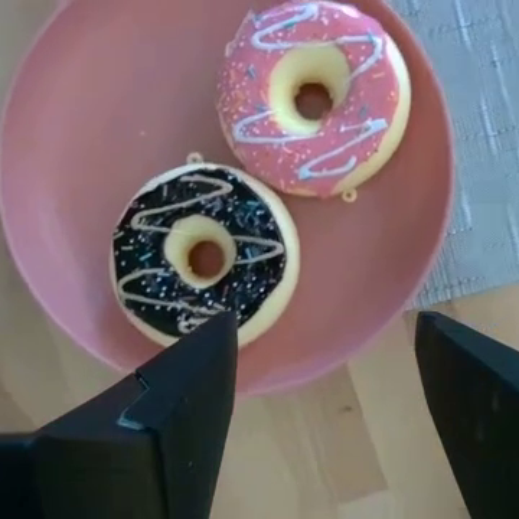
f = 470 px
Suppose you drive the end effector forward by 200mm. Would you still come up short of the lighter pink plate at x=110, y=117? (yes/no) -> No
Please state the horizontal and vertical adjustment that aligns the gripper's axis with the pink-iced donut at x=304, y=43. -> 0.6cm to the left and 7.1cm up
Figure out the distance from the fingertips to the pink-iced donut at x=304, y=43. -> Roughly 13.4cm
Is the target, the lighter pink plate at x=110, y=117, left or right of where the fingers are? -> Left
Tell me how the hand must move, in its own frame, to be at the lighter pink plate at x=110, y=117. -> 9.6cm to the left, 4.1cm up and 13.1cm forward
